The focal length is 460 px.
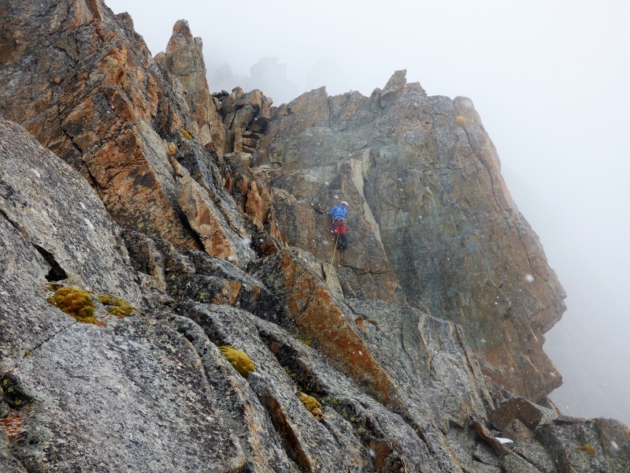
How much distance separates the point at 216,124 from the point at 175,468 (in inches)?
2005

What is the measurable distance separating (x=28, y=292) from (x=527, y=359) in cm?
4286

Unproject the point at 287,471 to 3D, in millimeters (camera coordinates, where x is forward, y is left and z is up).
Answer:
(10055, 612, -5125)

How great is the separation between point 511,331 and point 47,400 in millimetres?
43566

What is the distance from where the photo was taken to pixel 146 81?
28719 millimetres

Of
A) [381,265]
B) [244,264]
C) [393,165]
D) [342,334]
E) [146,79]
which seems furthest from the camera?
[393,165]

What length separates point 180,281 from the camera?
17.4 m

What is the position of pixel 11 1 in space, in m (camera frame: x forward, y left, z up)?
(27.19, 17.96, 13.86)

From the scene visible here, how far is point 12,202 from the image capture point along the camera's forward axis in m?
11.7

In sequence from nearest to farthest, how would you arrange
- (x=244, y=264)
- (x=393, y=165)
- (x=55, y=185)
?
(x=55, y=185) < (x=244, y=264) < (x=393, y=165)

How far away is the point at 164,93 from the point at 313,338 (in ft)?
74.1

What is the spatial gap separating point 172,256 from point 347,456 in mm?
10085

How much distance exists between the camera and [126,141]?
22.4 m

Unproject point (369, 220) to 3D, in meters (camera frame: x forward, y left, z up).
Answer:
(46.66, -5.56, 1.64)

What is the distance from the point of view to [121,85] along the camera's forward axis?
24.9 meters

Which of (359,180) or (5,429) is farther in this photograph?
(359,180)

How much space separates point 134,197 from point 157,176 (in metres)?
1.57

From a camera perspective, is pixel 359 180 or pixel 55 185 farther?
pixel 359 180

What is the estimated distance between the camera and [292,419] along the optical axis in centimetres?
1170

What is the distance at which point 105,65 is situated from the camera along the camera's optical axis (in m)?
24.9

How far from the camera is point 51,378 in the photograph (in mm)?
7953

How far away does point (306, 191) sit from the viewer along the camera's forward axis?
4716 cm

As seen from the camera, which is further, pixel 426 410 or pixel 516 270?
pixel 516 270
